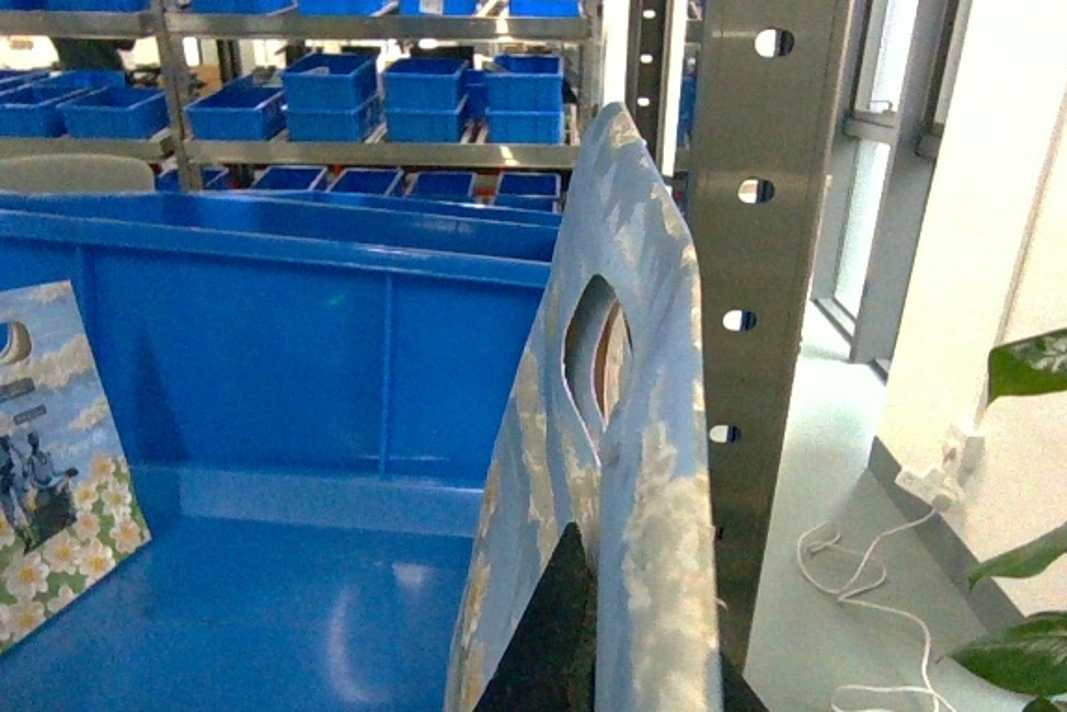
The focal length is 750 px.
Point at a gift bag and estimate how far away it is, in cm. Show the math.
Pixel: (28, 515)
Edges: (35, 287), (35, 631)
Size in pixels = 631 - 287 = 344 px
Physical size ~ 16.9 cm
Depth = focal length * physical size / size in pixels = 750 * 16.9 / 344 = 36.8 cm
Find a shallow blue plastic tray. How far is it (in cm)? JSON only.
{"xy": [339, 385], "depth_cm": 47.1}
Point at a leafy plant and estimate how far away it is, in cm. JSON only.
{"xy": [1054, 657], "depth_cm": 86.2}
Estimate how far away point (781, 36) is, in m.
0.244
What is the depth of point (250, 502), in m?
0.475
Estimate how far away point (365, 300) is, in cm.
45.3
